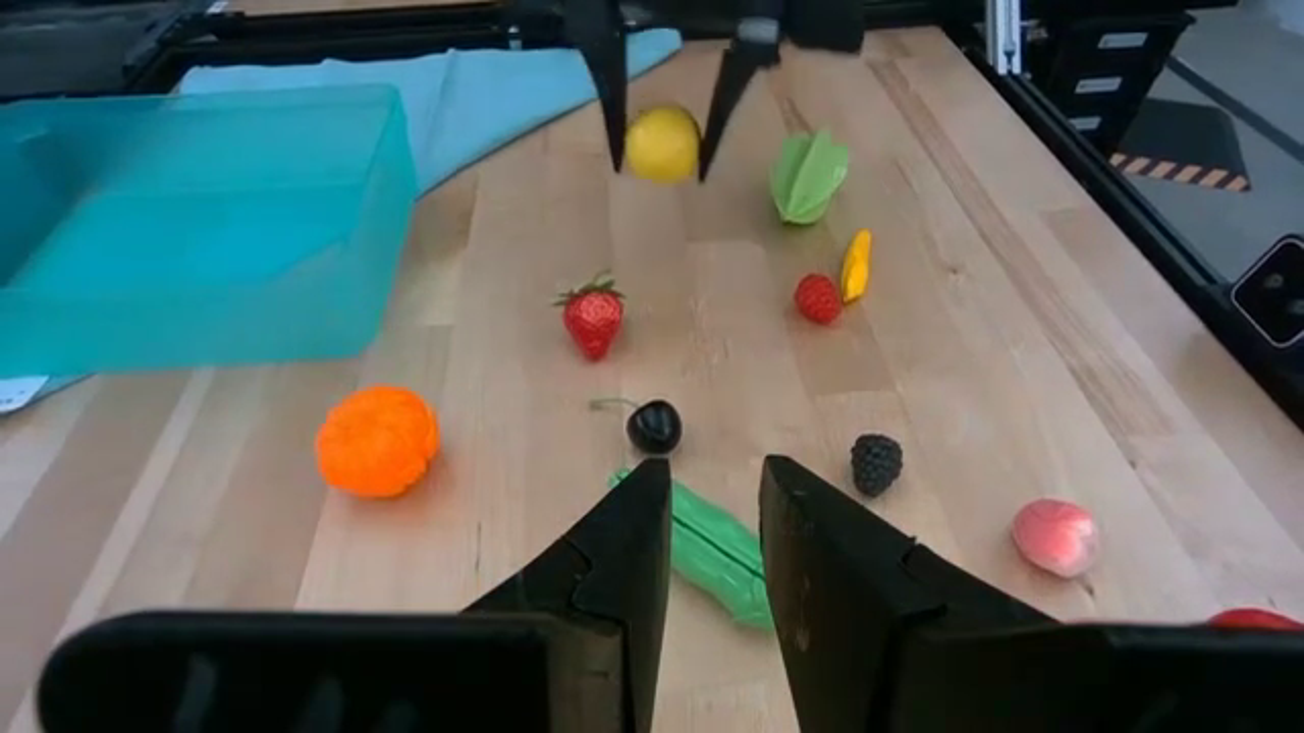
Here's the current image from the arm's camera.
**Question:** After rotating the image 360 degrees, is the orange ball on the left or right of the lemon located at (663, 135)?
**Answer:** Left

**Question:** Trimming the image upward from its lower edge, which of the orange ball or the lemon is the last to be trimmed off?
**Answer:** The lemon

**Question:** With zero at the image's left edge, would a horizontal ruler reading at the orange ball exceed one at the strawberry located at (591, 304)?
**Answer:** No

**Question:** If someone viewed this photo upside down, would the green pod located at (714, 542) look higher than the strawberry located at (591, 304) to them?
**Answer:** Yes

